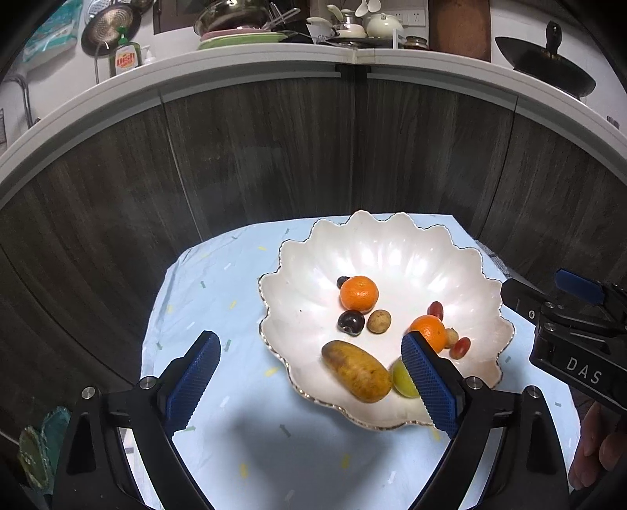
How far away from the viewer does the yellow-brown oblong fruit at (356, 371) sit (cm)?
approximately 19.2 centimeters
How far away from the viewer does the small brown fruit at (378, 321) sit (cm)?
approximately 25.3 centimeters
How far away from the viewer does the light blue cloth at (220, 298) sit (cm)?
approximately 31.3 centimeters
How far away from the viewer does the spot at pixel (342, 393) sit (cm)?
approximately 20.6 centimeters
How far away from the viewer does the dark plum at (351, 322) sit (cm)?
approximately 25.3 centimeters
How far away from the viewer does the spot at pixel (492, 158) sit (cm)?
approximately 32.1 centimeters
